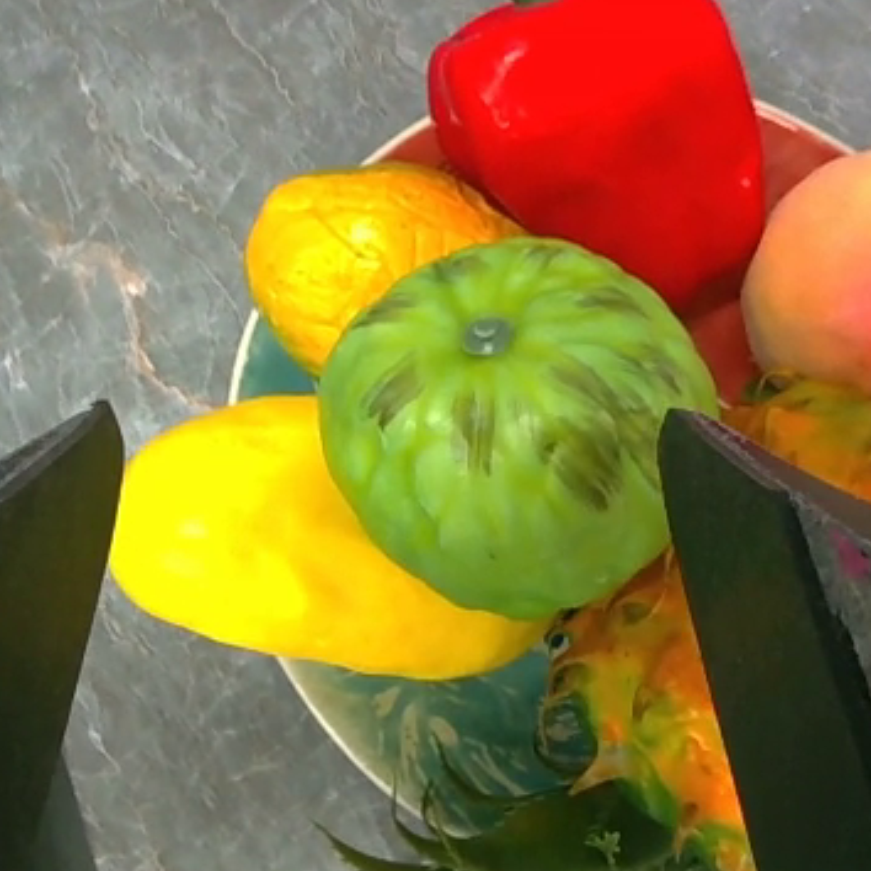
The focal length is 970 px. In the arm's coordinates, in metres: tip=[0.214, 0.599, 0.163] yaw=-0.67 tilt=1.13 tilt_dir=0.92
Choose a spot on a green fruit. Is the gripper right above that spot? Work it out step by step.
Green fruit: pixel (495, 399)
Spot straight below the gripper: (393, 450)
Error right in the image ~ 0.017 m
Error up in the image ~ 0.008 m
Image right, in the arm's axes = (cos(yaw), sin(yaw)) = (cos(-0.67), sin(-0.67)) = (0.784, -0.621)
Image up, in the arm's axes = (-sin(yaw), cos(yaw)) = (0.621, 0.784)
Move = error right * image right + error up * image up = 0.017 * (0.784, -0.621) + 0.008 * (0.621, 0.784) = (0.018, -0.004) m
New position = tip + move = (0.214, 0.599) + (0.018, -0.004) = (0.232, 0.595) m
Distance to move = sqrt(0.018**2 + (-0.004)**2) = 0.018 m
Lined up (within 0.02 m)? 0.018 < 0.02, so yes
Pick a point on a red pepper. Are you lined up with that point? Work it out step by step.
Red pepper: pixel (589, 104)
Spot straight below the gripper: (393, 450)
Error right in the image ~ 0.043 m
Error up in the image ~ 0.083 m
Image right, in the arm's axes = (cos(yaw), sin(yaw)) = (cos(-0.67), sin(-0.67)) = (0.784, -0.621)
Image up, in the arm's axes = (-sin(yaw), cos(yaw)) = (0.621, 0.784)
Move = error right * image right + error up * image up = 0.043 * (0.784, -0.621) + 0.083 * (0.621, 0.784) = (0.085, 0.038) m
New position = tip + move = (0.214, 0.599) + (0.085, 0.038) = (0.299, 0.637) m
Distance to move = sqrt(0.085**2 + 0.038**2) = 0.093 m
Lined up (within 0.02 m)? 0.093 >= 0.02, so no
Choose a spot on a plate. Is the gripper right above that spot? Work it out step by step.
Plate: pixel (387, 722)
Spot straight below the gripper: (393, 450)
Error right in the image ~ -0.006 m
Error up in the image ~ -0.058 m
Image right, in the arm's axes = (cos(yaw), sin(yaw)) = (cos(-0.67), sin(-0.67)) = (0.784, -0.621)
Image up, in the arm's axes = (-sin(yaw), cos(yaw)) = (0.621, 0.784)
Move = error right * image right + error up * image up = -0.006 * (0.784, -0.621) + (-0.058) * (0.621, 0.784) = (-0.041, -0.042) m
New position = tip + move = (0.214, 0.599) + (-0.041, -0.042) = (0.173, 0.557) m
Distance to move = sqrt((-0.041)**2 + (-0.042)**2) = 0.059 m
Lined up (within 0.02 m)? 0.059 >= 0.02, so no
